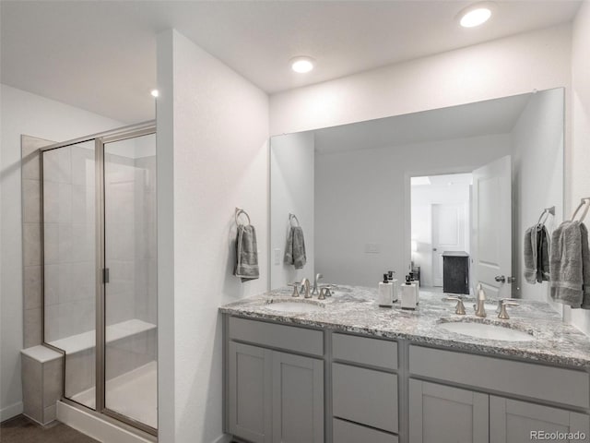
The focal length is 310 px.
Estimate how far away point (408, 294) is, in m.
1.867
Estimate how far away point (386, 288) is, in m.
1.945
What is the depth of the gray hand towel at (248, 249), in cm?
209.6
